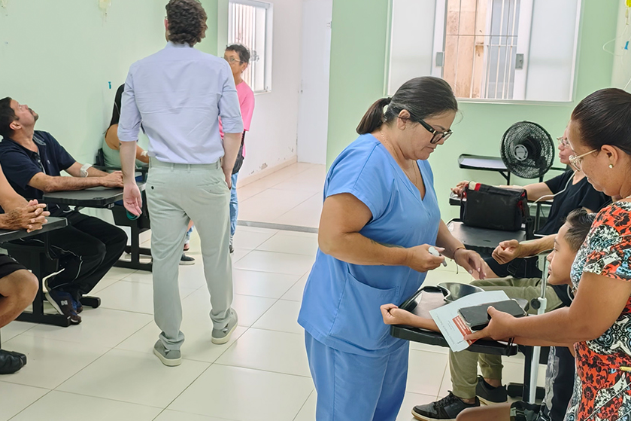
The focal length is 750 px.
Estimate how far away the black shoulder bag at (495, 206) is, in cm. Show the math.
Edges: (463, 203), (528, 213)
Actual size ≈ 31.2 cm
Apparent size = sqrt((528 - 463)^2 + (213 - 203)^2) = 66 px
Depth = focal length * actual size / apparent size = 750 * 31.2 / 66 = 354.5 cm
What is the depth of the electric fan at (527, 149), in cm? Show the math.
Edges: (527, 120), (527, 178)
Actual size ≈ 31.2 cm
Apparent size = 178 - 120 = 58 px
Depth = focal length * actual size / apparent size = 750 * 31.2 / 58 = 403.4 cm
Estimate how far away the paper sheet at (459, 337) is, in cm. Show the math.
Edges: (438, 328), (509, 298)
Actual size ≈ 19.4 cm
Apparent size = sqrt((509 - 438)^2 + (328 - 298)^2) = 77 px
Depth = focal length * actual size / apparent size = 750 * 19.4 / 77 = 189.0 cm
